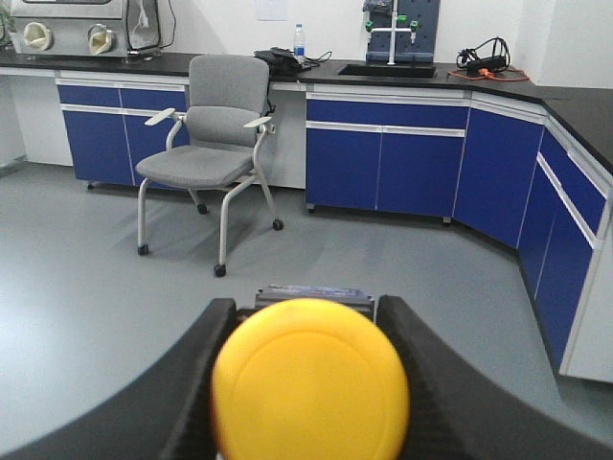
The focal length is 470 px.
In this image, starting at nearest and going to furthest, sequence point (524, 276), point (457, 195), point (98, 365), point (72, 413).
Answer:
point (72, 413), point (98, 365), point (524, 276), point (457, 195)

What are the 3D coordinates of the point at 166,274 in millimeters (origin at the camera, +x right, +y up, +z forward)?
(-614, -264, 2093)

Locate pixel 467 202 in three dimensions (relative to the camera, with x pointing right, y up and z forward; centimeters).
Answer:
(81.4, 6.0, 239.0)

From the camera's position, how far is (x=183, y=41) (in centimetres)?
316.9

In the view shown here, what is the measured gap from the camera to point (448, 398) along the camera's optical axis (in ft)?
0.246

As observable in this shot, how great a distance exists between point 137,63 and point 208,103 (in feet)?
2.119

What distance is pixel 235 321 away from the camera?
0.110 meters

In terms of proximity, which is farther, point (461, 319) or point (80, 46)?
point (80, 46)

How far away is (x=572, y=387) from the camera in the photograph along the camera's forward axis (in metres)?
1.521

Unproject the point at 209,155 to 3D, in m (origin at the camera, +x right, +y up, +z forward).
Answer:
(-0.463, 0.284, 2.280)

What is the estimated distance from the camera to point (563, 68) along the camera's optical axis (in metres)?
2.122

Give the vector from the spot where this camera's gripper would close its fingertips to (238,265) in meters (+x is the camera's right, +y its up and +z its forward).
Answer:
(-0.305, -0.205, 2.045)

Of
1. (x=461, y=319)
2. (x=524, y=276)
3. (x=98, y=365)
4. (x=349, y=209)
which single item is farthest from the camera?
(x=349, y=209)

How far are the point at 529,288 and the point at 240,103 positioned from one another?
1.540 meters

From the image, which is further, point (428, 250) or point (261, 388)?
point (428, 250)

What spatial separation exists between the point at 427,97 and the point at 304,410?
2.329m

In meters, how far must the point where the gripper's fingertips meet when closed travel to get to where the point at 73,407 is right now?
1.577

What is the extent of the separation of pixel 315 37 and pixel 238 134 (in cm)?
99.0

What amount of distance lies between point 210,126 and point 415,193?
3.632 ft

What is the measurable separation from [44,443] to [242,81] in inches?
92.50

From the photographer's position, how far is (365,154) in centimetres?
245.1

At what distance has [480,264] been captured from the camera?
86.19 inches

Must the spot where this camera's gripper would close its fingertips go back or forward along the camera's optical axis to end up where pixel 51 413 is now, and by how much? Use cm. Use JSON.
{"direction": "forward", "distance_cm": 128.9}

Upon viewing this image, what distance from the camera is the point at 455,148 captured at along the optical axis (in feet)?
7.657

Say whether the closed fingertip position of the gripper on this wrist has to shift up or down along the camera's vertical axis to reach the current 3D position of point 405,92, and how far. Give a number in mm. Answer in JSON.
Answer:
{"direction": "up", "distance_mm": 614}

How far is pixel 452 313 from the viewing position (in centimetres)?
185.4

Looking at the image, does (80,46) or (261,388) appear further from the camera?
(80,46)
